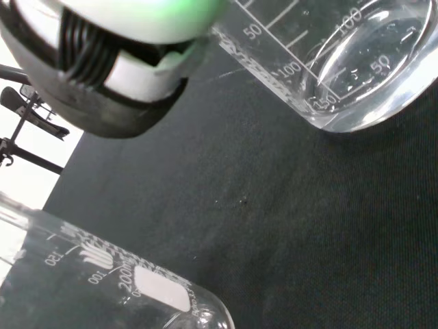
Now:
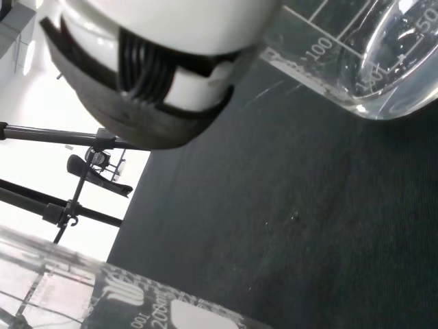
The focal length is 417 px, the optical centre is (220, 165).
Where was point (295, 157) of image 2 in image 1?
[249, 145]
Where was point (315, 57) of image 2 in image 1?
[285, 75]
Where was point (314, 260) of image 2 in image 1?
[255, 241]
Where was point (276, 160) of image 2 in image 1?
[232, 145]
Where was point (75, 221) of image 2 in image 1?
[10, 161]
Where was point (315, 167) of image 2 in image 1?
[266, 159]
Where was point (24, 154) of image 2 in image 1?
out of view
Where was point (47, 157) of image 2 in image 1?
out of view
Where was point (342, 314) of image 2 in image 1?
[273, 289]
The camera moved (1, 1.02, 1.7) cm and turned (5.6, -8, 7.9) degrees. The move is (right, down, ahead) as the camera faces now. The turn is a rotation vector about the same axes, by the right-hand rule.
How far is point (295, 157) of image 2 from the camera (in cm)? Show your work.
Match in image 1: (249, 145)
Lens distortion: small
Without the rotation = (249, 145) rotated by (-5.6, 8, -7.9) degrees = (308, 178)
Parallax in y = 178 − 157 = 21 px
Pixels from centre = 178 − 165 = 13 px
Depth = (focal length × move down − pixels from centre × move ahead) / parallax = (417 × 1.02 − 13 × 1.7) / 21 = (425.34 − 22.1) / 21 = 403.24 / 21 = 19.2 cm
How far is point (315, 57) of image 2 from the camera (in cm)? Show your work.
Match in image 1: (285, 75)
Lens distortion: small
Without the rotation = (285, 75) rotated by (-5.6, 8, -7.9) degrees = (334, 103)
Parallax in y = 103 − 57 = 46 px
Pixels from centre = 103 − 165 = -62 px
Depth = (focal length × move down − pixels from centre × move ahead) / parallax = (417 × 1.02 − (-62) × 1.7) / 46 = (425.34 − (-105.4)) / 46 = 530.74 / 46 = 11.5 cm
